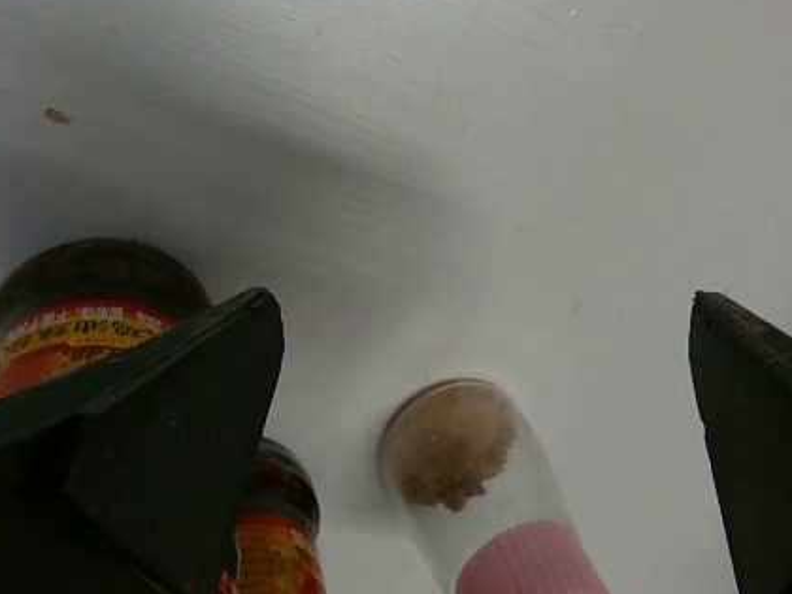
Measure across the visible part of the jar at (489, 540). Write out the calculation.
Physical size ≈ 5.1 cm
Endpoints: (431, 569), (563, 504)
Size in pixels = √((563 - 431)² + (569 - 504)²) = 147 px
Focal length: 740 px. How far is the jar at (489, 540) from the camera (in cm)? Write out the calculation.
Depth = focal length · physical size / size in pixels = 740 · 5.1 / 147 = 25.7 cm
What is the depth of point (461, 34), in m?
0.25
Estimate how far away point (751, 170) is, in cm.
32.2
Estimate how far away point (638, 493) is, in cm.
38.0
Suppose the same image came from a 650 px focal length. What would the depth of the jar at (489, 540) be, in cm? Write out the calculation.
Depth = focal length · physical size / size in pixels = 650 · 5.1 / 147 = 22.6 cm
